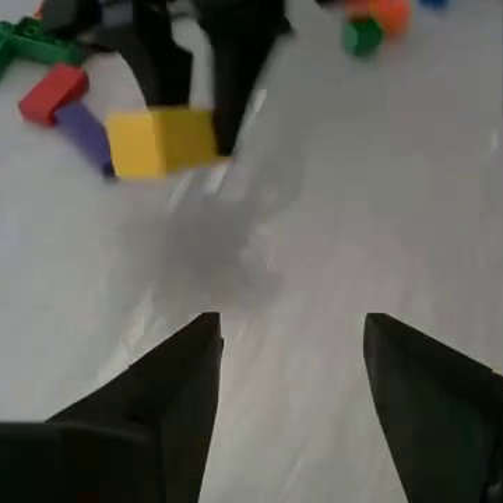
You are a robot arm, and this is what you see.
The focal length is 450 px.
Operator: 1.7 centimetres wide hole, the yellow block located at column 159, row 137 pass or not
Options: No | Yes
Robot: No
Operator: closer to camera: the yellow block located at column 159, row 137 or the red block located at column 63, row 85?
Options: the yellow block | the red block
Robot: the yellow block
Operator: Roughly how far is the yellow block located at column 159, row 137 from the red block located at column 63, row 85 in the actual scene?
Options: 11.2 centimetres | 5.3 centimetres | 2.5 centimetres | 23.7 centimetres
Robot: 23.7 centimetres
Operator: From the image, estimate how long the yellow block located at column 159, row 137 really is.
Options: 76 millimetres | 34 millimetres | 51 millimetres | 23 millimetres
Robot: 51 millimetres
